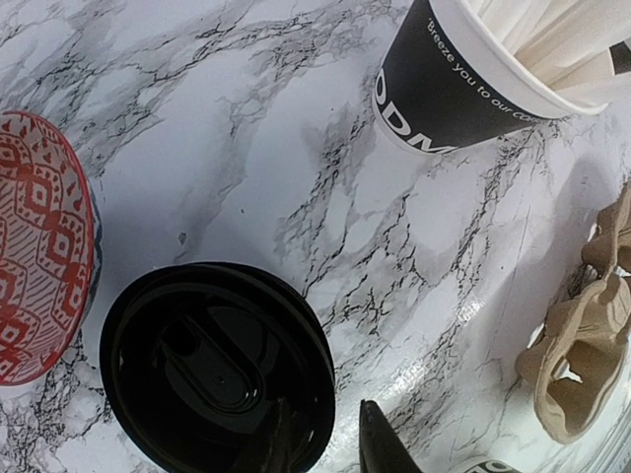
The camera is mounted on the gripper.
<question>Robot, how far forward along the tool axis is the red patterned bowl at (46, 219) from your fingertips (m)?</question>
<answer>0.065</answer>
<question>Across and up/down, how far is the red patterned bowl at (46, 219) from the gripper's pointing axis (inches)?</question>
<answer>left 5.8, up 1.7</answer>
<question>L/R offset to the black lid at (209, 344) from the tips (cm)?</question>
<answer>left 4.8</answer>
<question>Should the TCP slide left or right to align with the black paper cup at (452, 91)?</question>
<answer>right</answer>
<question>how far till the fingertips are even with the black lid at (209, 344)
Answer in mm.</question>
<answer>38</answer>
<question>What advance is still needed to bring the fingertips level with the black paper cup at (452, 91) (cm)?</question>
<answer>6.0</answer>
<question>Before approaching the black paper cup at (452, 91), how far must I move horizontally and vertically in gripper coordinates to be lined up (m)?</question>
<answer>right 0.047, up 0.093</answer>
